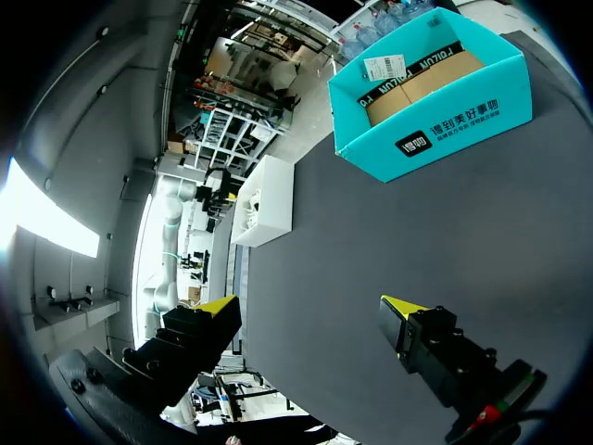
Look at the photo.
> The spot at (x=299, y=173) — depth? A rough figure will do.
77 centimetres
> The spot at (x=270, y=124) — depth? A rough figure will do.
312 centimetres
> The spot at (x=313, y=197) — depth? A rough figure will do.
65 centimetres
